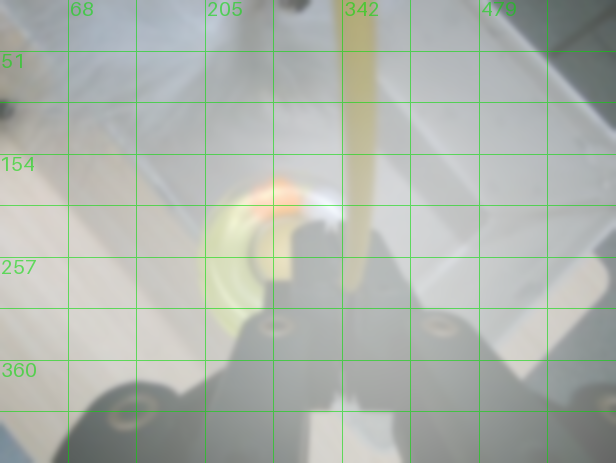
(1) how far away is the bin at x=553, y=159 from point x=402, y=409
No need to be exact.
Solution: roughly 0.37 metres
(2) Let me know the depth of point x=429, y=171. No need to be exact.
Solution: Looks like 0.50 metres.
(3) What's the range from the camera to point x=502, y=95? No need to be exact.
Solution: I'd say 0.38 metres.
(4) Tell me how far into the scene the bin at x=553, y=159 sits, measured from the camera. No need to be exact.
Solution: That's 0.38 metres.
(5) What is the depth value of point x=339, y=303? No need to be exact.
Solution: Around 0.08 metres.
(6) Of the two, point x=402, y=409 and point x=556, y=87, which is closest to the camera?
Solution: The nearer one is point x=402, y=409.
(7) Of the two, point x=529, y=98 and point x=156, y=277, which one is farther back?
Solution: Point x=156, y=277 sits farther back.
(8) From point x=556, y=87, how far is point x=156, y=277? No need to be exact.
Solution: Somewhere around 0.40 metres.
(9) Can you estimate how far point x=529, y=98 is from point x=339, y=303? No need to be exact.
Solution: Around 0.35 metres.
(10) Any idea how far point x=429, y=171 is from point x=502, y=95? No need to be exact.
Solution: The distance is about 0.13 metres.
